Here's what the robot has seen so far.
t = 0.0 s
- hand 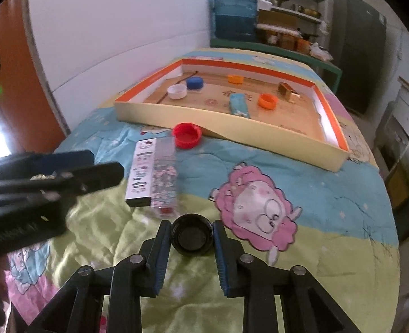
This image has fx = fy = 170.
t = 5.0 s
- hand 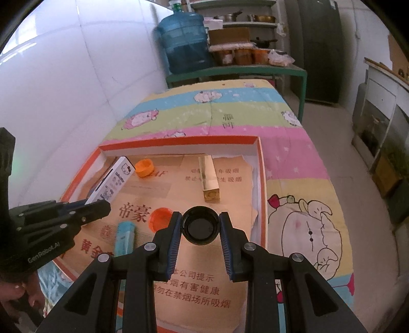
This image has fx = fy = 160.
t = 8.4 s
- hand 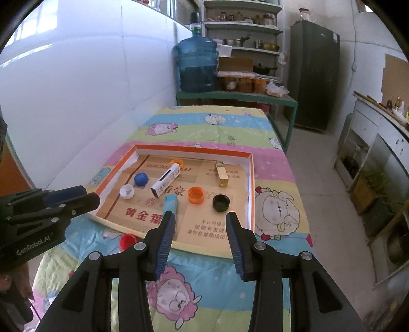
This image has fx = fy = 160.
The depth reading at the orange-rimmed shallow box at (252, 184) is 279 millimetres.
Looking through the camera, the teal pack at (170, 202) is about 264 millimetres away.
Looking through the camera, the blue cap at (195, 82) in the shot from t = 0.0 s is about 268 millimetres away.
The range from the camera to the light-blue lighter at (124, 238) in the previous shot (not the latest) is 145 millimetres.
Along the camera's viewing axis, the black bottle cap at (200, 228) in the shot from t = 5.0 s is 114 millimetres out.
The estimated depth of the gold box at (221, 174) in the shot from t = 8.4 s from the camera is 306 millimetres.
